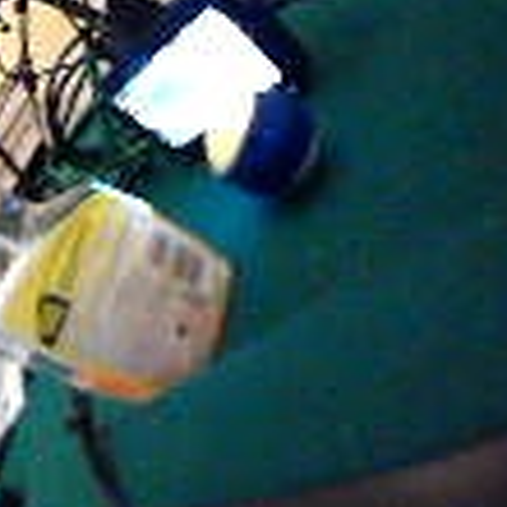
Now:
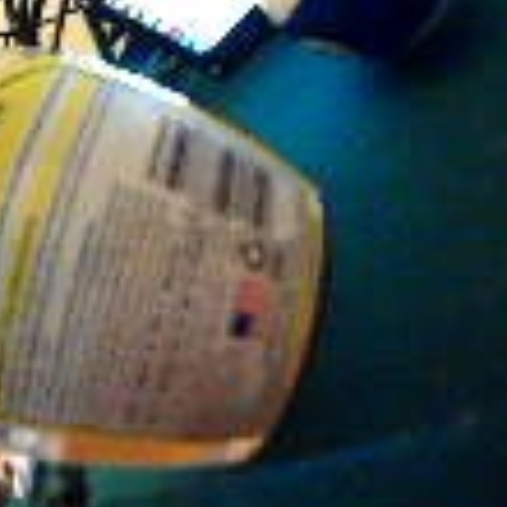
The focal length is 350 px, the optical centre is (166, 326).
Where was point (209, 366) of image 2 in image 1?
[165, 349]
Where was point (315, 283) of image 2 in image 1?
[221, 308]
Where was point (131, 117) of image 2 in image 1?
[141, 231]
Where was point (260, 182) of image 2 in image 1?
[197, 263]
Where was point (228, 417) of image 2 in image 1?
[172, 373]
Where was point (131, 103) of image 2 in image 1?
[142, 225]
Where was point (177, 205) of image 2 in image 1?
[158, 273]
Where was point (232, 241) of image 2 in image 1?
[182, 292]
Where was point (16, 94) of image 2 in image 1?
[93, 215]
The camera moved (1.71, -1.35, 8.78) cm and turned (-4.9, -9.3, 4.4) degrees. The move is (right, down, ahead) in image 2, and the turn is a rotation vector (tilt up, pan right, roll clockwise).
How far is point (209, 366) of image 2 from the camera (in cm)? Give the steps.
Same point in image 1: (165, 349)
Lens distortion: small
Corrected for the turn = (165, 349) rotated by (4.9, 9.3, -4.4) degrees = (223, 317)
Parallax in y = 317 - 366 = -49 px
Pixels from centre = 317 - 326 = -9 px
Depth = (focal length × move down - pixels from centre × move ahead) / parallax = (350 × (-1.35) - (-9) × 8.78) / (-49) = (-472.5 - (-79.02)) / (-49) = -393.48 / (-49) = 8.0 cm
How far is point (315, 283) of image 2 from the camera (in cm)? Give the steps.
Same point in image 1: (221, 308)
Lens distortion: too large to triangulate
Depth ≈ 8.8 cm
